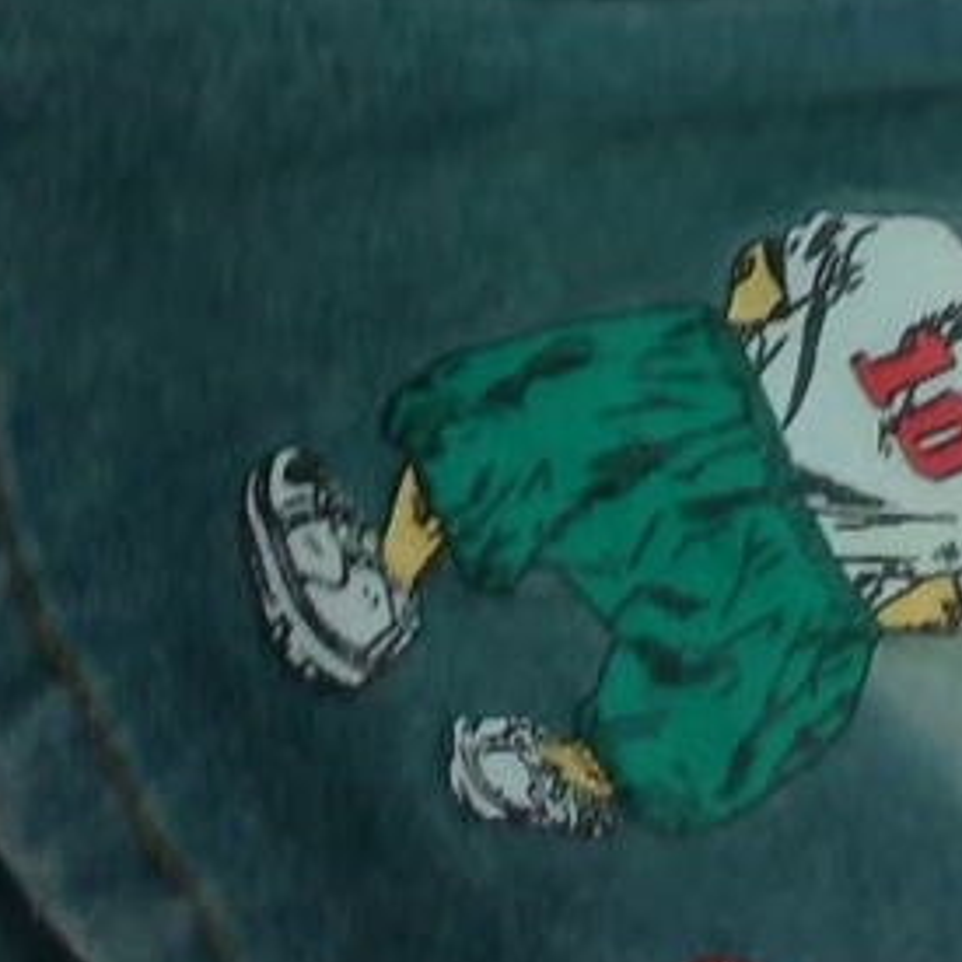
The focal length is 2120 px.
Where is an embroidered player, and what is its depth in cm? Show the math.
Pixel: (771, 481)
Edge pixels: (614, 320), (843, 725)
Size in the image = sqrt((843 - 614)^2 + (725 - 320)^2) = 465 px
True size: about 5.4 cm
Distance = focal length * true size / size in the image = 2120 * 5.4 / 465 = 24.6 cm
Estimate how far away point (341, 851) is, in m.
0.201
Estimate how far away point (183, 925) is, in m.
0.188
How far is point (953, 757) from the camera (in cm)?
25.7
